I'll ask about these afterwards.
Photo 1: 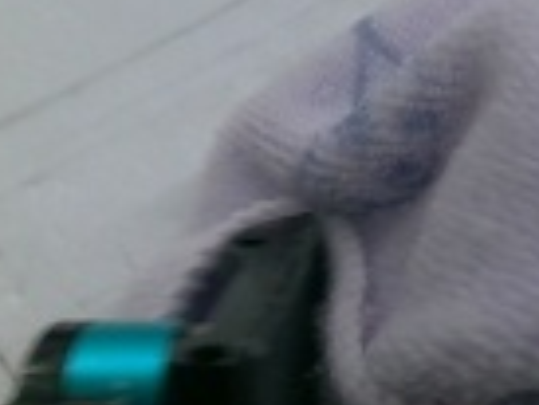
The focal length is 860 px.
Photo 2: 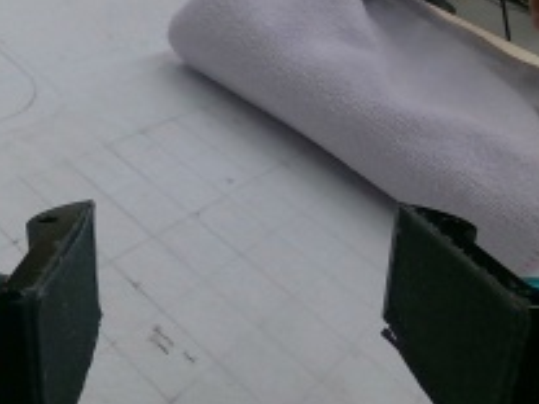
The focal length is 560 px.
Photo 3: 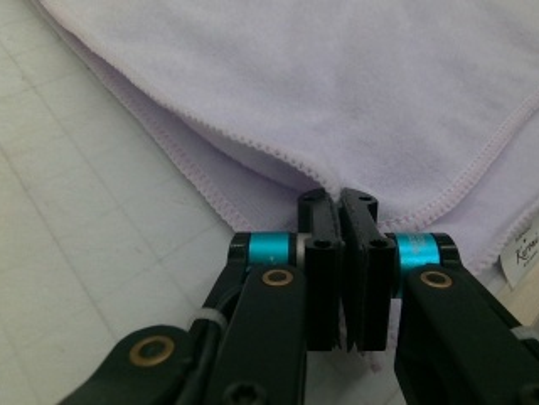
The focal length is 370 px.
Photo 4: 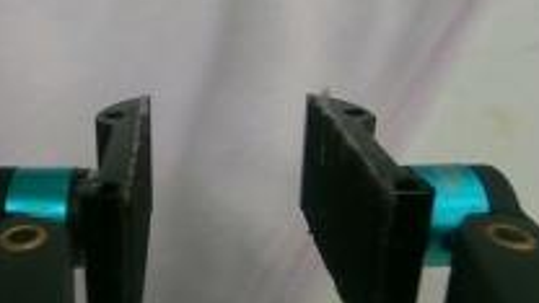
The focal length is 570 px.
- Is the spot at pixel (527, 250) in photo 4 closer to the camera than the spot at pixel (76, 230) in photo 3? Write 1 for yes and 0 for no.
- 1
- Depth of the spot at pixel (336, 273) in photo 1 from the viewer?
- 8.8 cm.
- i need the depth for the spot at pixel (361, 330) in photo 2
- 18.9 cm.
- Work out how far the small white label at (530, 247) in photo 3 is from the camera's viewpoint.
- 12.1 cm.
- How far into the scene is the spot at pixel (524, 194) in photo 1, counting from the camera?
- 7.3 cm.
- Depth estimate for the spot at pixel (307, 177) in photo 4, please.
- 11.0 cm.
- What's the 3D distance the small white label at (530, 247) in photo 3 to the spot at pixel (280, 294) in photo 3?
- 10.5 cm.
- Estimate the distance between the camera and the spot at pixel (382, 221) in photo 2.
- 23.9 cm.
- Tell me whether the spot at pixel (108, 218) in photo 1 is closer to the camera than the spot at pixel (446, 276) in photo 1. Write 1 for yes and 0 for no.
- 0
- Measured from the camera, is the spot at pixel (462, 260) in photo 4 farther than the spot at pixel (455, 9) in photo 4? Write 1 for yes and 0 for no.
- 0
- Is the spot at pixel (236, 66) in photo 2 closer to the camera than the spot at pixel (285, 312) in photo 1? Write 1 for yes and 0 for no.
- 0
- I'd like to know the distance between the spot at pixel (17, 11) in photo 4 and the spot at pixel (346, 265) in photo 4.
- 14.5 cm.
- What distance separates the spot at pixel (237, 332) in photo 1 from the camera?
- 7.3 cm.
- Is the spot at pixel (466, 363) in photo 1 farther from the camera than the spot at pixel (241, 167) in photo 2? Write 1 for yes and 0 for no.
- 0
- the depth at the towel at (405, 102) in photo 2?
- 23.7 cm.
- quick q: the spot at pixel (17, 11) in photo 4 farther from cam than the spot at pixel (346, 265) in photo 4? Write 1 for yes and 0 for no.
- 1
